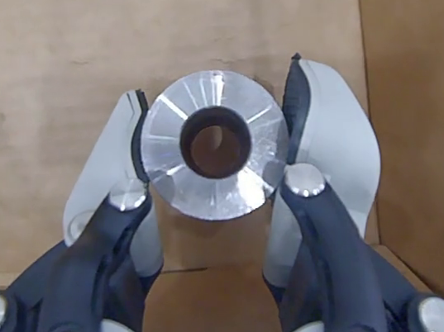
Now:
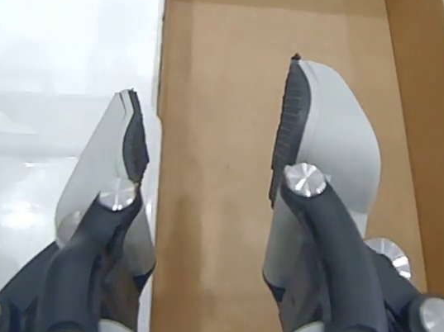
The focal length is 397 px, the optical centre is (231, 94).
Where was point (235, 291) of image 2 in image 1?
[13, 197]
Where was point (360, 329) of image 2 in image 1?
on the gripper
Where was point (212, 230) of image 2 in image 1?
out of view
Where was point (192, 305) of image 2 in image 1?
out of view
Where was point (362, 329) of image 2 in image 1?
on the gripper
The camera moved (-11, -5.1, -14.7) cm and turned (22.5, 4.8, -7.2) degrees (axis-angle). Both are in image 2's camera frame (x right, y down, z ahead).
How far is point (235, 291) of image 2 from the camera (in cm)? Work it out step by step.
Same point in image 1: (13, 197)
Lens distortion: small
With the camera's turn undone = (13, 197) rotated by (-22.5, -4.8, 7.2) degrees = (-109, 365)
Disparity in x = -109 - 235 = -344 px
Pixels from centre = -109 - 231 = -340 px
Depth = (focal length * move right - pixels from centre * move ahead) / disparity = (397 * (-11) - (-340) * (-14.7)) / (-344) = (-4367 - 4998) / (-344) = -9365 / (-344) = 27.2 cm
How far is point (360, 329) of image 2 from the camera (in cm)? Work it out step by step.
Same point in image 1: it moves with the camera, so can't triangulate
Estimated depth: about 6.2 cm
